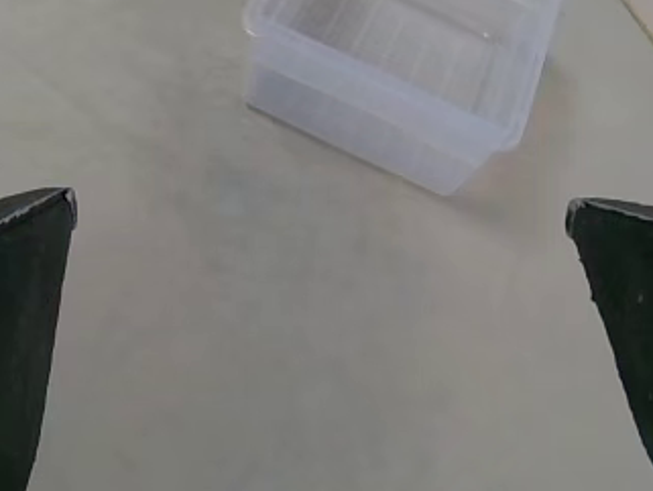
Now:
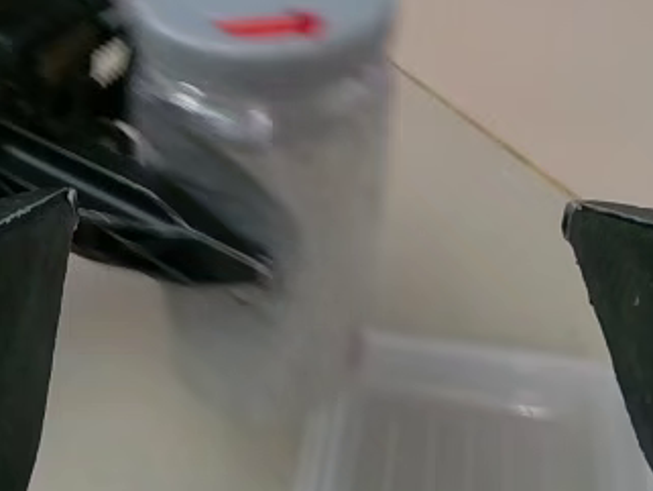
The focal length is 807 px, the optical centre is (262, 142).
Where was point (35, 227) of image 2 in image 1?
on the gripper
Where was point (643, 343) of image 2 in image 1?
on the gripper
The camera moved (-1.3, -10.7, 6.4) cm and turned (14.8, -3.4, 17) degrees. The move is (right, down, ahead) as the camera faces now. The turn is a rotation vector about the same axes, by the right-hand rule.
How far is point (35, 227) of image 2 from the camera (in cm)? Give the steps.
In image 1: it moves with the camera, so can't triangulate
Estimated depth ≈ 8.8 cm
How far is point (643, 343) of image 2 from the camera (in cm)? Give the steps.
In image 1: it moves with the camera, so can't triangulate
Estimated depth ≈ 8.6 cm
